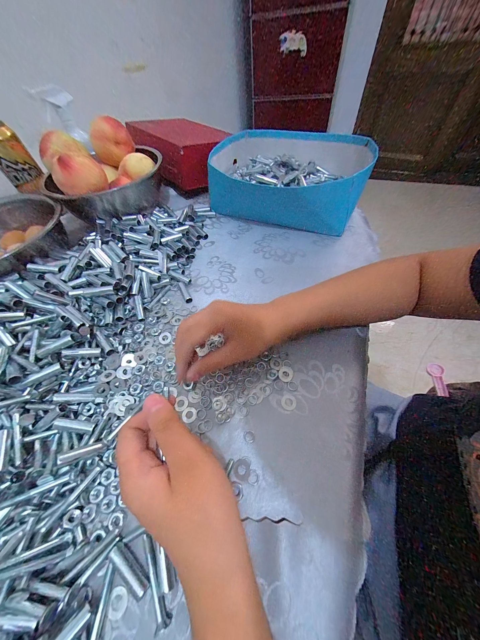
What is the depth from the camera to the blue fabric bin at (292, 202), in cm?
46.6
